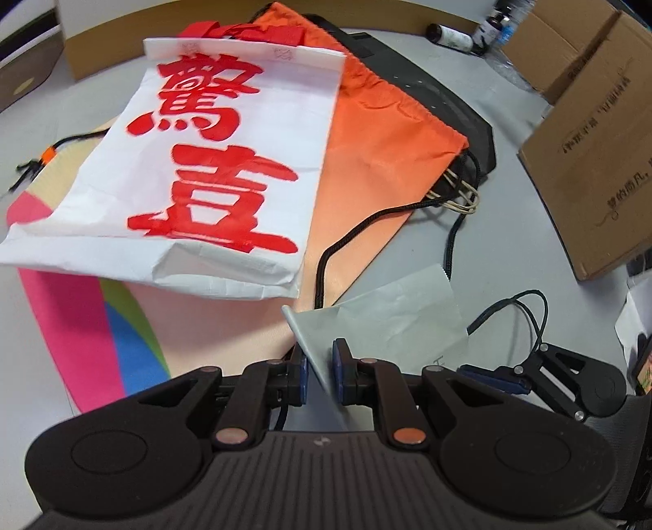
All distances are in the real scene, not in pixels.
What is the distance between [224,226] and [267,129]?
11.5 centimetres

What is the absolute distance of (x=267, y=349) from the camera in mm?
197

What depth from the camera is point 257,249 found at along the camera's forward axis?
21.2 centimetres

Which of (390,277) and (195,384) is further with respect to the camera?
(390,277)

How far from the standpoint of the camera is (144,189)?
8.65 inches

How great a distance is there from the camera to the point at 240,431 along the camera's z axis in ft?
0.201

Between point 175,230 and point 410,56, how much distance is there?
571mm

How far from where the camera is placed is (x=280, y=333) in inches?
8.00

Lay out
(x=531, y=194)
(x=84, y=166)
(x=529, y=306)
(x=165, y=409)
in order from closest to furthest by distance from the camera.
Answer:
(x=165, y=409)
(x=84, y=166)
(x=529, y=306)
(x=531, y=194)

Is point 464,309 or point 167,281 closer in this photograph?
point 167,281

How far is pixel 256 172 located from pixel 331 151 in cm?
7.8

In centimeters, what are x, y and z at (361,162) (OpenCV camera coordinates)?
(3.5, -10.5, 27.2)

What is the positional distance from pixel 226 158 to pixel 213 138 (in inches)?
1.24

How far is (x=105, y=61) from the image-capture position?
299 millimetres

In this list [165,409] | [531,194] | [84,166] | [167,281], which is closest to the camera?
[165,409]

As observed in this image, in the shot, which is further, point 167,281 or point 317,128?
point 317,128

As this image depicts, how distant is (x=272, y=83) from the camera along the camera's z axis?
0.282 meters

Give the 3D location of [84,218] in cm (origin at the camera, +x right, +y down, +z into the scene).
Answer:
(-21.0, -4.8, 20.1)

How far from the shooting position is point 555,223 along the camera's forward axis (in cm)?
34.1

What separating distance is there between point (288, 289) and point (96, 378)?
0.150m

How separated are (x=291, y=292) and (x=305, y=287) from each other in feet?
0.150

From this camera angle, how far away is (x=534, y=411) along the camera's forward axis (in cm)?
6.0

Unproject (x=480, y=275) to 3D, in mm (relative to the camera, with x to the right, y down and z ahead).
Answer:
(155, 2, 274)
